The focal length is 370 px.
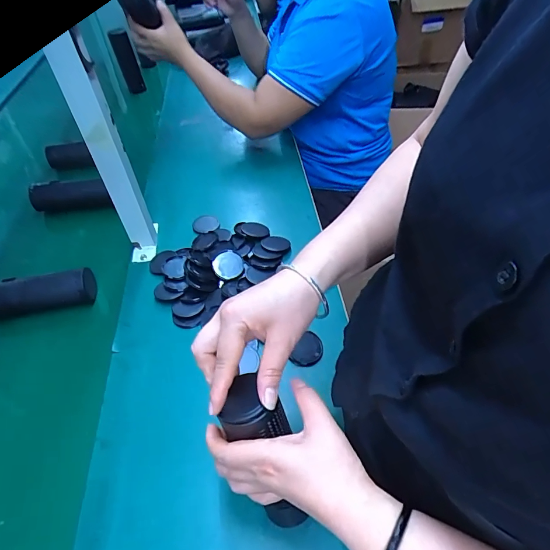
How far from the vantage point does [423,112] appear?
1688 millimetres

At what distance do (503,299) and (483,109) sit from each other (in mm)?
90

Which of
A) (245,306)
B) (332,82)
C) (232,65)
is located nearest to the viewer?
(245,306)

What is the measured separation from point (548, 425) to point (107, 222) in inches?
32.96

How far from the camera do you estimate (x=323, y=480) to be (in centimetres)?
26.4

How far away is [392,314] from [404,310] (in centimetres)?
2.3

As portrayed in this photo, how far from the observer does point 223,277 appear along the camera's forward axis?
1.968 ft

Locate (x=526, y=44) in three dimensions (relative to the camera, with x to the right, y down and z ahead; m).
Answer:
(0.109, -0.101, 0.162)

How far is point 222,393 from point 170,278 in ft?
1.128

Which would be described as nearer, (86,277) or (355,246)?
(355,246)

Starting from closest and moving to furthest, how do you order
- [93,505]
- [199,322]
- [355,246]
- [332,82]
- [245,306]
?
[245,306] → [355,246] → [93,505] → [199,322] → [332,82]

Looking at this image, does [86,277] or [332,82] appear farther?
[332,82]

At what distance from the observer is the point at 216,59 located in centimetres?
129.0

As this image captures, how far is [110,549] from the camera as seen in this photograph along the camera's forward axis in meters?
0.387

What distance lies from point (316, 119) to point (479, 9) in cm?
66.1

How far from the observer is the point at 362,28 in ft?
2.501

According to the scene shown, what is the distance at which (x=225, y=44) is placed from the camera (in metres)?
1.297

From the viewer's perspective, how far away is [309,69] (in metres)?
0.766

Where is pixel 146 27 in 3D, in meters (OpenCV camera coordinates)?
(-0.280, -0.541, 0.812)

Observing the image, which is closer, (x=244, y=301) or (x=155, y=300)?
(x=244, y=301)

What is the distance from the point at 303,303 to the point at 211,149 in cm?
71.4

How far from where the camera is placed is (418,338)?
236 mm

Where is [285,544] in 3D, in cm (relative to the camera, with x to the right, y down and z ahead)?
(1.0, 27.2, 37.6)
